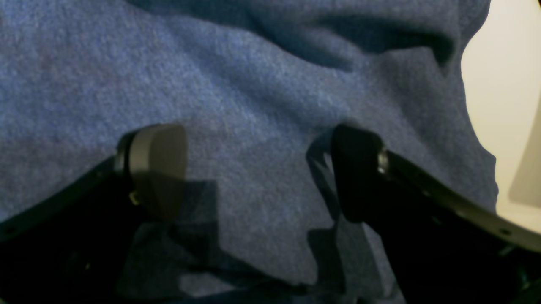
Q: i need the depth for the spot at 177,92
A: Around 9.9 cm
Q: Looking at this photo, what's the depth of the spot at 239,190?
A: Around 10.2 cm
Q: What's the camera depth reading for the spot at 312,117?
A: Around 10.4 cm
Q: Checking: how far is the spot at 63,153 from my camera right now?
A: Around 8.9 cm
